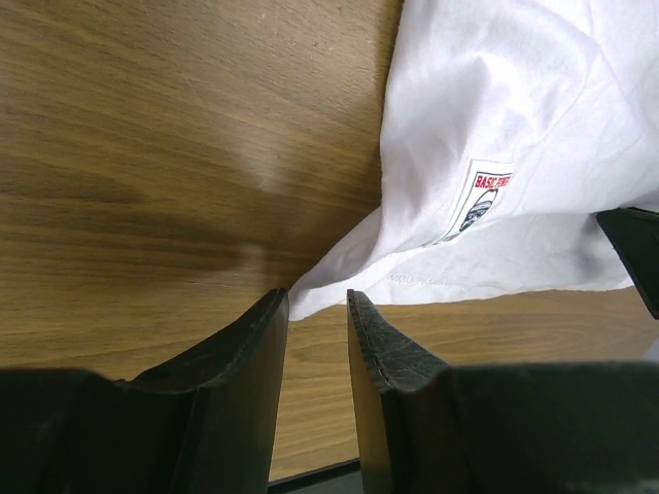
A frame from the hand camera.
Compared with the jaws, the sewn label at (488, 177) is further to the right in the image.
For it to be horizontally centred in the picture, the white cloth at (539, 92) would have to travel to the left.
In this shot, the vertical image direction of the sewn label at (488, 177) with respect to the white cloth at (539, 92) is down.
